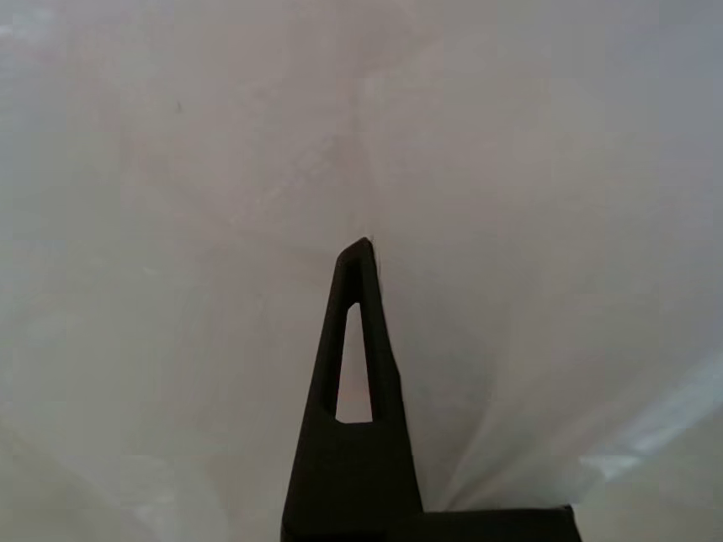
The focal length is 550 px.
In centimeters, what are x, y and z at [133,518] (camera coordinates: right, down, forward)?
(-15.2, 16.4, 35.1)

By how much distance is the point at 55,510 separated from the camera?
1.116 ft

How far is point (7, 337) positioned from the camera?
30.9cm

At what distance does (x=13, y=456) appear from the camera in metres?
0.325

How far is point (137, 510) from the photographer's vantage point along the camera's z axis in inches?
13.81

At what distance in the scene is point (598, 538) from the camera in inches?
17.51

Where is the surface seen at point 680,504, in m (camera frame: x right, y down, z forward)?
(0.260, 0.191, 0.452)

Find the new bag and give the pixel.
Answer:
[555, 222]

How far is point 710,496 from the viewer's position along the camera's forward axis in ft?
1.492

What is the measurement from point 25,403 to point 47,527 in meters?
0.091

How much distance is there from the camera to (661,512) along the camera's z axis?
450mm

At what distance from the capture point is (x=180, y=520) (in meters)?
0.357
